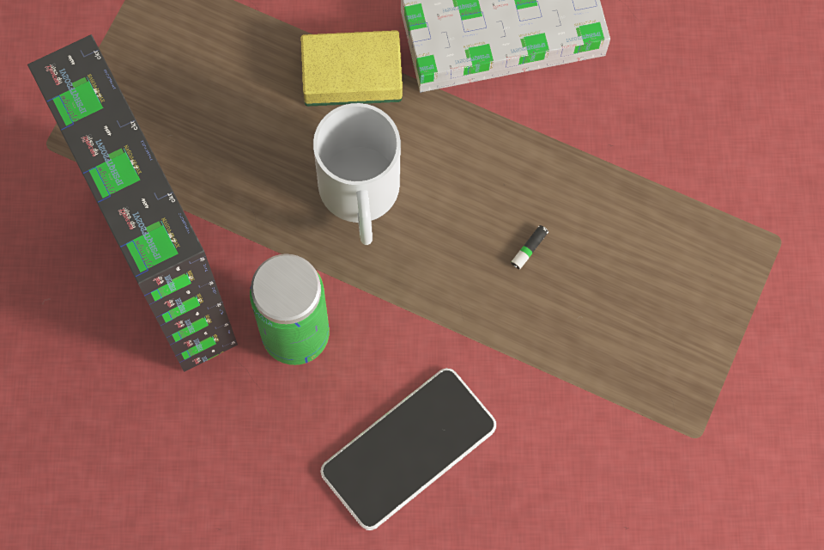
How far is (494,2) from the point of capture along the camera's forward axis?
60.51 inches

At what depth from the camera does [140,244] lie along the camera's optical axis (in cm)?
121.0

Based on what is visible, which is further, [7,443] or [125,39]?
[125,39]

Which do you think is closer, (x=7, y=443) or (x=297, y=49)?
(x=7, y=443)

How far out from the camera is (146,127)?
153.9cm

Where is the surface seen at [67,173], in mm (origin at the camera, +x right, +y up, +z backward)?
(-315, 93, -1526)

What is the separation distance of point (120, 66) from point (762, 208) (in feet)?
1.991

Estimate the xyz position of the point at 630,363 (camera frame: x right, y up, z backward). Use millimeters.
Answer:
(194, -79, -1484)

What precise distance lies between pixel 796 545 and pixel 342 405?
412 mm

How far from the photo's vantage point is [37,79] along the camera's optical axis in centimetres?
124.5

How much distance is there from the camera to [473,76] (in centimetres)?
154.4

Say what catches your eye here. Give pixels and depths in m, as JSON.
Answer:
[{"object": "battery", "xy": [530, 247], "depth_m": 1.502}, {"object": "mug", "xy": [358, 156], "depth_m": 1.530}]

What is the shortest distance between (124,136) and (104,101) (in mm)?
31

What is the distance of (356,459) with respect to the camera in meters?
1.448

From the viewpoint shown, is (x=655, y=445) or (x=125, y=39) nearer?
(x=655, y=445)

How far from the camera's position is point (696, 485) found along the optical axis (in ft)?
4.772

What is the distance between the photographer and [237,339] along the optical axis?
4.872ft

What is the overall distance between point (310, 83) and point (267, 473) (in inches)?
13.91
